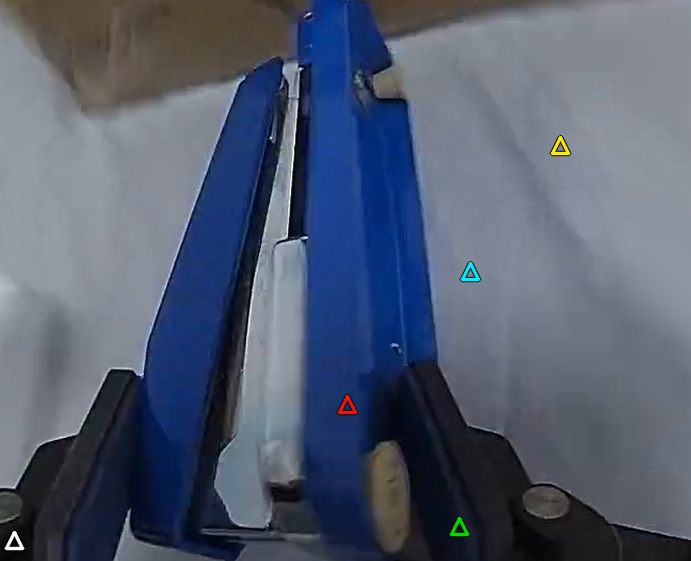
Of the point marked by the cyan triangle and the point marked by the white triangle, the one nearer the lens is the point marked by the white triangle.
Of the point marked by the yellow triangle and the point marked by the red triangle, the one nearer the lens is the point marked by the red triangle.
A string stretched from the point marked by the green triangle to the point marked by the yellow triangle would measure 0.098 m.
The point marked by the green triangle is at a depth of 0.075 m.
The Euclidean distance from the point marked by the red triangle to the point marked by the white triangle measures 0.049 m.
